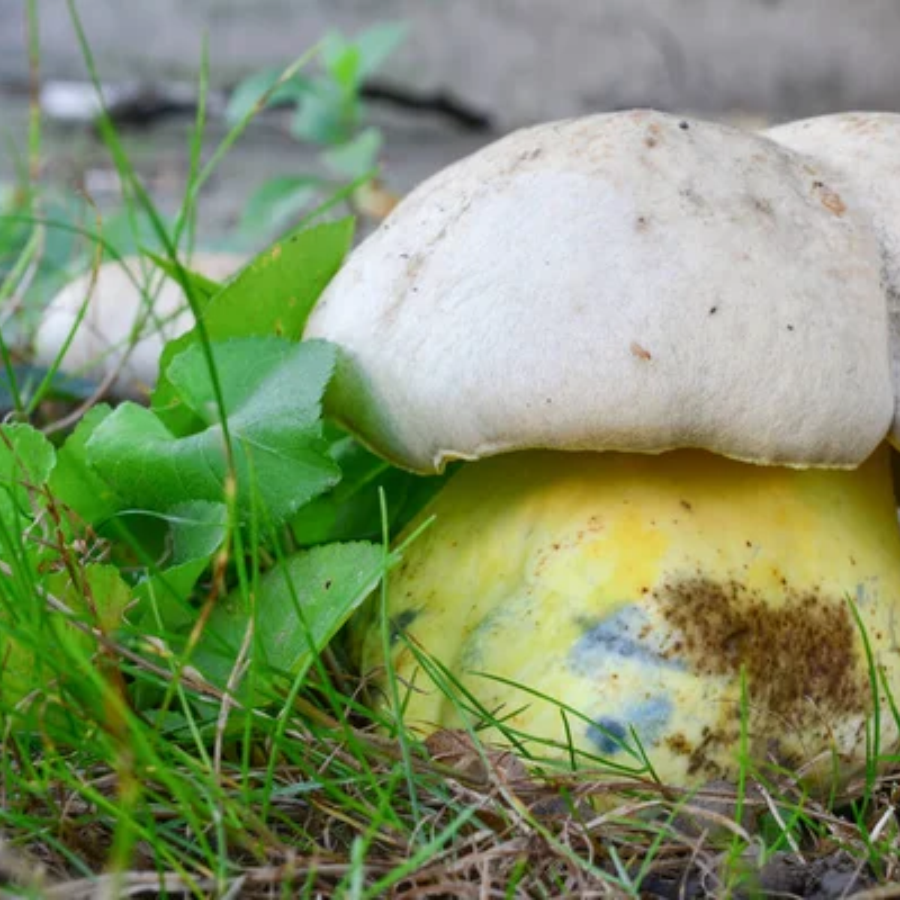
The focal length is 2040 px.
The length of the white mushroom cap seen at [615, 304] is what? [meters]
0.080 metres

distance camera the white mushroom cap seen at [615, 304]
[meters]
0.279 metres

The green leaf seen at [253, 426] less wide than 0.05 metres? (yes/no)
yes

